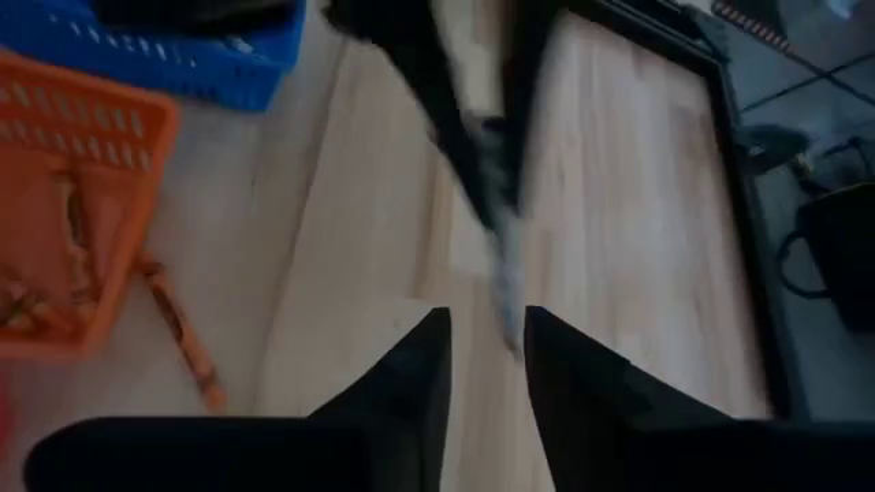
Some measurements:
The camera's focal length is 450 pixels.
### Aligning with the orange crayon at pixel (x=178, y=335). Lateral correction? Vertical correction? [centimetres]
left by 13.4 cm / down by 5.5 cm

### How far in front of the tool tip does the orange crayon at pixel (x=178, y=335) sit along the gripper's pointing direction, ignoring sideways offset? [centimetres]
8.2 cm

